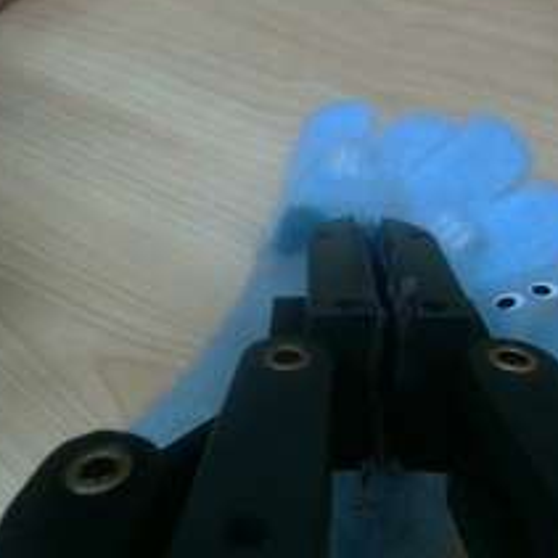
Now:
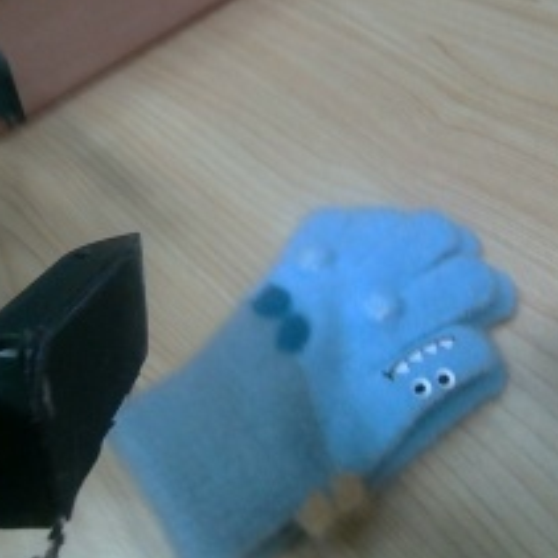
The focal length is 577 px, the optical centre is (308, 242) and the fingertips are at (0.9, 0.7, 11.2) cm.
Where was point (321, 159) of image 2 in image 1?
[280, 78]
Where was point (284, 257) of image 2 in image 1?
[294, 179]
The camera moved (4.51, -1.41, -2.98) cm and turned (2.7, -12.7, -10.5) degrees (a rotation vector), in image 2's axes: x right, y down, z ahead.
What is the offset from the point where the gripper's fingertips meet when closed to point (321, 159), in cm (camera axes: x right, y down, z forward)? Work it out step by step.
Same point in image 1: (280, 78)
Lens distortion: small
With the camera's turn undone = (280, 78) rotated by (-2.7, 12.7, 10.5) degrees = (436, 114)
Disparity in x = 436 − 321 = 115 px
Pixels from centre = 436 − 308 = 128 px
Depth = (focal length × move right − pixels from centre × move ahead) / disparity = (577 × 4.51 − 128 × (-2.98)) / 115 = (2602.27 − (-381.44)) / 115 = 2983.71 / 115 = 25.9 cm
Right of the camera = (x − centre x) × depth / focal length = (321 − 308) × 25.9 / 577 = 0.6 cm
Down from the camera = (y − centre y) × depth / focal length = (159 − 242) × 25.9 / 577 = -3.7 cm
Offset = (right, down, depth) − fingertips = (0.6, -3.7, 25.9) − (0.9, 0.7, 11.2) = (-0.3, -4.4, 14.7) cm
If I closed now, would that point be between the fingertips? no
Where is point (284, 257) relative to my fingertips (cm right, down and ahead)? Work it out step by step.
Same point in image 1: (294, 179)
Lens distortion: small
With the camera's turn undone = (294, 179) rotated by (-2.7, 12.7, 10.5) degrees = (432, 216)
Disparity in x = 432 − 284 = 148 px
Pixels from centre = 432 − 308 = 124 px
Depth = (focal length × move right − pixels from centre × move ahead) / disparity = (577 × 4.51 − 124 × (-2.98)) / 148 = (2602.27 − (-369.52)) / 148 = 2971.79 / 148 = 20.1 cm
Right of the camera = (x − centre x) × depth / focal length = (284 − 308) × 20.1 / 577 = -0.8 cm
Down from the camera = (y − centre y) × depth / focal length = (257 − 242) × 20.1 / 577 = 0.5 cm
Offset = (right, down, depth) − fingertips = (-0.8, 0.5, 20.1) − (0.9, 0.7, 11.2) = (-1.7, -0.2, 8.9) cm
If I closed now, would that point be between the fingertips? no
